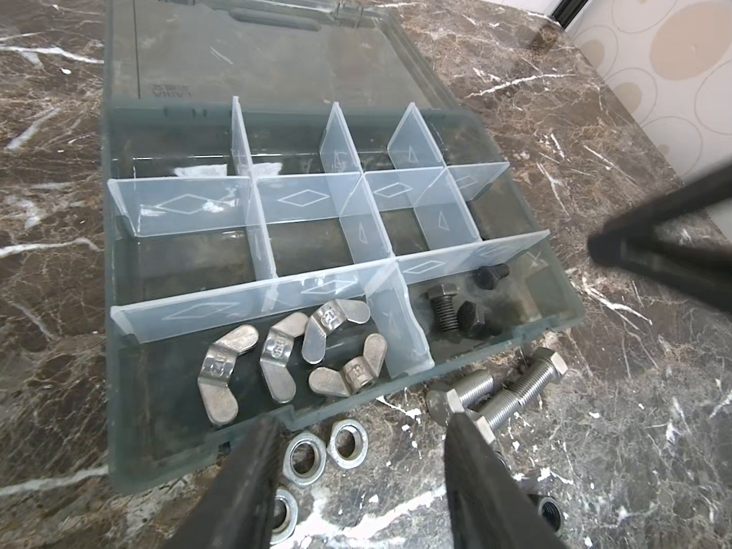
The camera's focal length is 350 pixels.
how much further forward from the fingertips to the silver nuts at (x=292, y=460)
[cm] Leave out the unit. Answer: 6.0
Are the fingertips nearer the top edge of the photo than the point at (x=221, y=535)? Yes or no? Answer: Yes.
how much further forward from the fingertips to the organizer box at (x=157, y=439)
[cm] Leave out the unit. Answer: 5.9
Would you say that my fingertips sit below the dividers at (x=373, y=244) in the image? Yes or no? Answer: Yes.
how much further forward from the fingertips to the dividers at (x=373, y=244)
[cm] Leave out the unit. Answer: 14.8
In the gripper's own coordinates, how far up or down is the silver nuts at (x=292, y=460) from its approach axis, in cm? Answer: 10.2 down
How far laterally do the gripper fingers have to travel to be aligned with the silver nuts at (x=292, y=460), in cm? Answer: 3.7 to the left
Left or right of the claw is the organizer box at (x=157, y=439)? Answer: left
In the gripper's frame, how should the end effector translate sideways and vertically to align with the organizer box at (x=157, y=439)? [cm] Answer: 10.5 to the left and 8.3 down
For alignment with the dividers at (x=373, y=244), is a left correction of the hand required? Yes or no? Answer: No.
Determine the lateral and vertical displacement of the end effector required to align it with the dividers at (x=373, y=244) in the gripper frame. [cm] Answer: 1.0 to the right and 2.3 down
